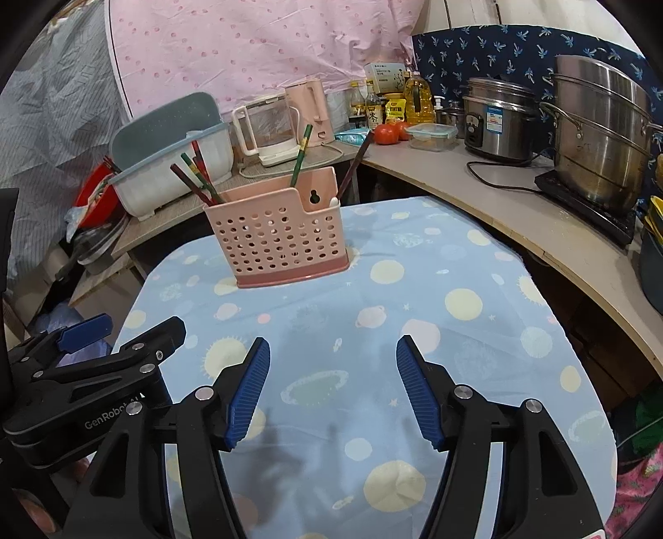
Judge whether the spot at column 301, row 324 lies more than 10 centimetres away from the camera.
yes
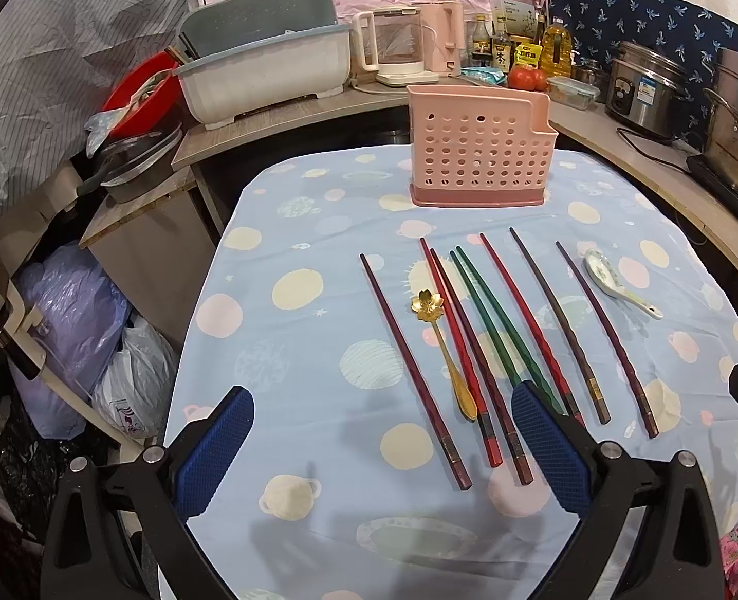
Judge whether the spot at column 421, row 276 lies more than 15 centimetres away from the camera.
yes
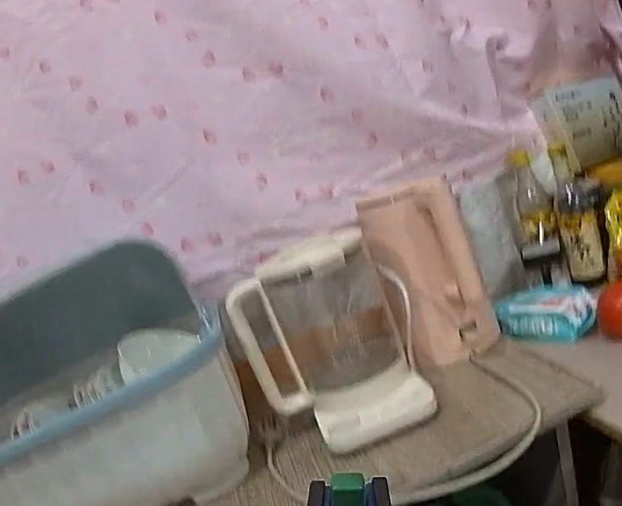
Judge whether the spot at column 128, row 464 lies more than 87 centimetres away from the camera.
no
